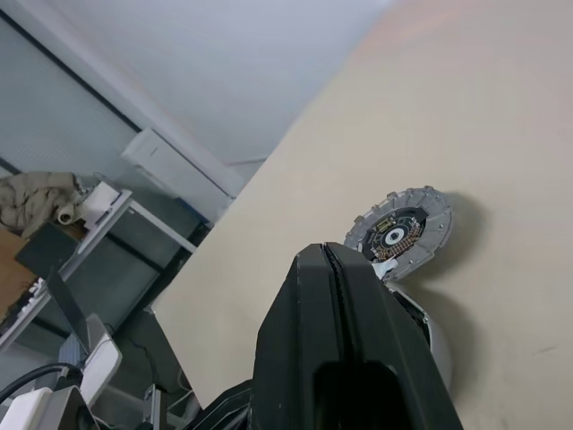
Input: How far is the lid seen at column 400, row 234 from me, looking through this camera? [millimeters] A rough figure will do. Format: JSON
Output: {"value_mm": 269}
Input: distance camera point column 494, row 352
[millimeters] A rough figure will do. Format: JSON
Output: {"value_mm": 193}
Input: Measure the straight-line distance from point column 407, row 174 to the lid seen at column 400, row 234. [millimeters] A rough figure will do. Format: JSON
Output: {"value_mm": 99}
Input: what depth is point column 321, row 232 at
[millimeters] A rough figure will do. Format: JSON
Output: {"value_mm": 385}
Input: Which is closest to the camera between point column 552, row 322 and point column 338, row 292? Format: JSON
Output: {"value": "point column 338, row 292"}
